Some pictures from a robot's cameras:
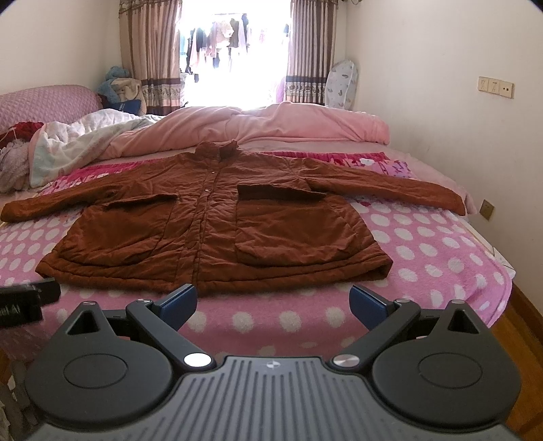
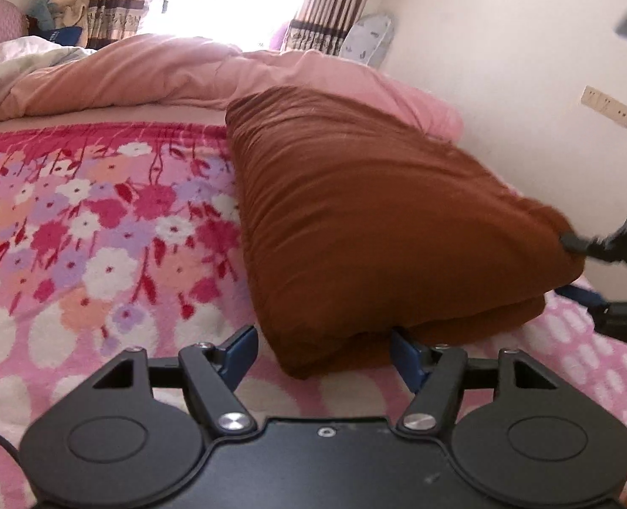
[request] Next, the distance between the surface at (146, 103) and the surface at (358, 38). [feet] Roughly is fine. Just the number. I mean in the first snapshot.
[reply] 8
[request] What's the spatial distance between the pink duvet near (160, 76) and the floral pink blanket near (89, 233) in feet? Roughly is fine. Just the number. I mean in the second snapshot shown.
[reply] 2
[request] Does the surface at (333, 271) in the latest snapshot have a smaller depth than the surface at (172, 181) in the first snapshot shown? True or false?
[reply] True
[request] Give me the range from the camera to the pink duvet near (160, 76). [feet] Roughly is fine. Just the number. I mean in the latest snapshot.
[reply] 2
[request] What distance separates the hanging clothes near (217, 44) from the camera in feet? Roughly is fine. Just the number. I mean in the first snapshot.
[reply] 9
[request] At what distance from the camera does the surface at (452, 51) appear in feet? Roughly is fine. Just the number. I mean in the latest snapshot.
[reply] 5
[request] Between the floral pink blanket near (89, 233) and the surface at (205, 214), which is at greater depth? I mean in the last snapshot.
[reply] surface at (205, 214)
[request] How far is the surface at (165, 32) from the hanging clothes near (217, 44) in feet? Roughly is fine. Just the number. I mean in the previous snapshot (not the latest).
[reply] 3
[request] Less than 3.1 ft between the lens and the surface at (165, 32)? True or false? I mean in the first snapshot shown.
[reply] False
